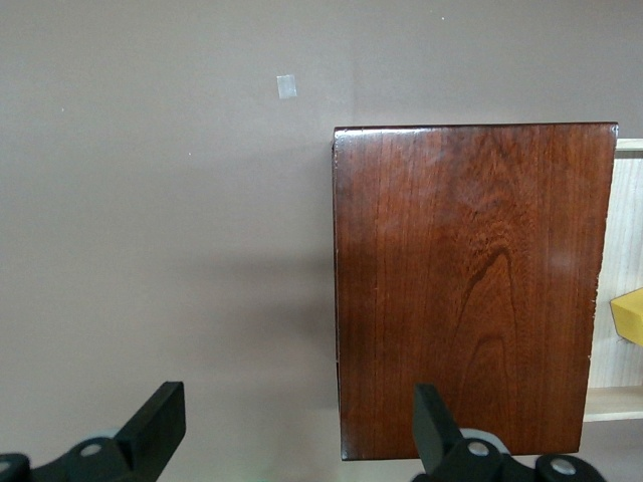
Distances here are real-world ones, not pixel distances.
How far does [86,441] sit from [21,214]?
60.3 centimetres

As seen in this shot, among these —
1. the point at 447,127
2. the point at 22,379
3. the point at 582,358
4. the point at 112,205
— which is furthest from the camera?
the point at 22,379

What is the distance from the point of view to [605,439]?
2.131 feet

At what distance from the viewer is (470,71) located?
0.532 m

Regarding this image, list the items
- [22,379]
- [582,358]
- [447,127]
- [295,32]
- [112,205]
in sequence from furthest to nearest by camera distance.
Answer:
[22,379] → [112,205] → [295,32] → [582,358] → [447,127]

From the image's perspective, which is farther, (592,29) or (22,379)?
(22,379)

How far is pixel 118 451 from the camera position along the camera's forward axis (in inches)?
4.35

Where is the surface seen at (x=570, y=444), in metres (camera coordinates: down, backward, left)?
(0.213, -0.412, -0.262)

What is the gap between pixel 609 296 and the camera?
18.92 inches

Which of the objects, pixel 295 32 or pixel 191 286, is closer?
pixel 295 32

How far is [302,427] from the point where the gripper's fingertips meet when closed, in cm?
53.4

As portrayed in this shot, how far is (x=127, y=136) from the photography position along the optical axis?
0.546 m

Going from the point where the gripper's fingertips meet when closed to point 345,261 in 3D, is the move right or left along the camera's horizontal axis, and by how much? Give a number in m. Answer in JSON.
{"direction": "right", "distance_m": 0.030}

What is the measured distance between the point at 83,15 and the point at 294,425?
26.52 inches

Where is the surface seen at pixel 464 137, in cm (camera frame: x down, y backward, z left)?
(-9.7, -34.7, -12.5)

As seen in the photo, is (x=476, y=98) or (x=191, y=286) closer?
(x=476, y=98)

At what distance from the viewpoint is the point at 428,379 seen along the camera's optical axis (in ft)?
1.293

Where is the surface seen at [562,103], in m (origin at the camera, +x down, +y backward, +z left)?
(-0.198, -0.541, -0.333)

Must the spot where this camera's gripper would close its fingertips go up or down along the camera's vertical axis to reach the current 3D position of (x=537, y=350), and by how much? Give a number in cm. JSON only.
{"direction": "down", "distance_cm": 4.4}

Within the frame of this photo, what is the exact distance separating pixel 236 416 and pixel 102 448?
1.910 feet

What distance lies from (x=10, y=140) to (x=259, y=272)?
1.304 ft

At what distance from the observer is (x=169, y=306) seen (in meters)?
0.597

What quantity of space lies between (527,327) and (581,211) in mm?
122

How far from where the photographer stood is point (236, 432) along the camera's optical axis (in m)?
0.642

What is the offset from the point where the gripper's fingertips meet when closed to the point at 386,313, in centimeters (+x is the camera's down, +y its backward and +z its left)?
(0.4, -21.5, -7.0)

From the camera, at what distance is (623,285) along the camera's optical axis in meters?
0.478

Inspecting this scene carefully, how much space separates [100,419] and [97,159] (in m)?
0.421
